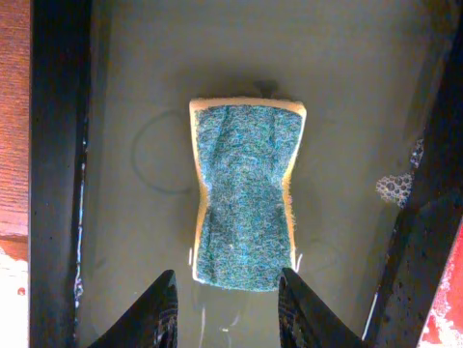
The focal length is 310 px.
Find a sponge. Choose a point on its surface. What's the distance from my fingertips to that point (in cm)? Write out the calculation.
Where the fingertips would meet: pixel (226, 285), depth ≈ 9.5 cm
Sponge: pixel (245, 129), depth ≈ 14.0 cm
Ahead = object depth − fingertip depth = 14.0 − 9.5 = 4.5 cm
Right of the fingertips ≈ 0.8 cm
Down from the fingertips ≈ -5.4 cm
Distance = √(ahead² + right² + down²) = √(4.5² + 0.8² + (-5.4)²) = 7.1 cm
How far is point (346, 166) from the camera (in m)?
0.165
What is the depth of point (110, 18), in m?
0.157
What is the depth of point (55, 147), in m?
0.149
